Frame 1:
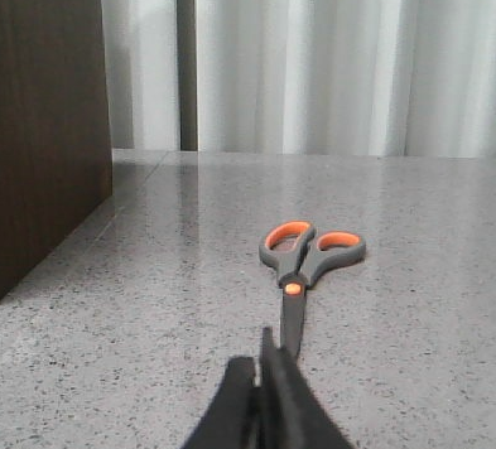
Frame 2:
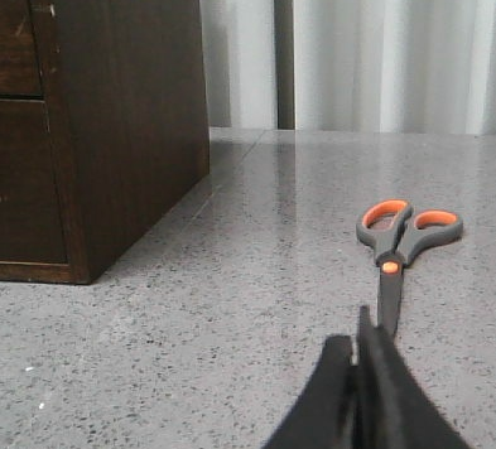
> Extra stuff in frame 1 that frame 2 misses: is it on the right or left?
right
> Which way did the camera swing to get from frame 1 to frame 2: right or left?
left
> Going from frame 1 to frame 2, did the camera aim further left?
yes
